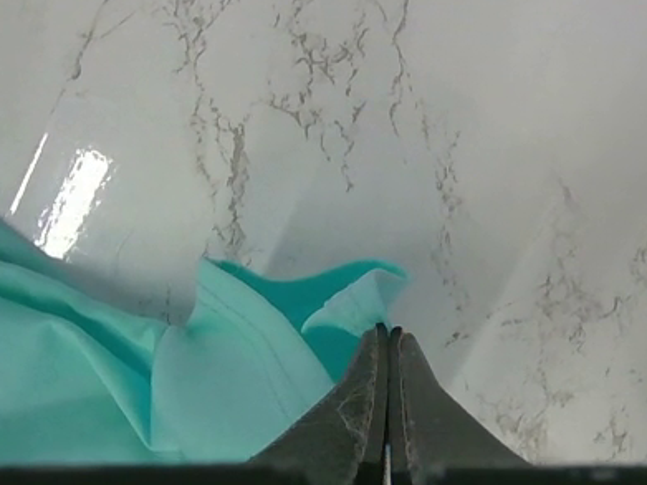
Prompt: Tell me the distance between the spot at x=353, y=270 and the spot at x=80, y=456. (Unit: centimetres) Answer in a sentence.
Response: The distance separating the spot at x=353, y=270 and the spot at x=80, y=456 is roughly 13.6 cm.

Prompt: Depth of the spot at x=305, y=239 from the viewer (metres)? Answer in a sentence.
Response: The range from the camera to the spot at x=305, y=239 is 0.298 m.

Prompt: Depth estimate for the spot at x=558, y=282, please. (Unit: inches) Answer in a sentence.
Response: In this image, the depth of the spot at x=558, y=282 is roughly 11.7 in.

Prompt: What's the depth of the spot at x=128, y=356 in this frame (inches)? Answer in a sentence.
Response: The distance between the lens and the spot at x=128, y=356 is 10.8 in.

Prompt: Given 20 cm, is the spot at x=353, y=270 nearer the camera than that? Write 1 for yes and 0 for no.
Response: 0

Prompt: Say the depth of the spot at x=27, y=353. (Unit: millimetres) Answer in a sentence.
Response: Measured from the camera, the spot at x=27, y=353 is 269 mm away.

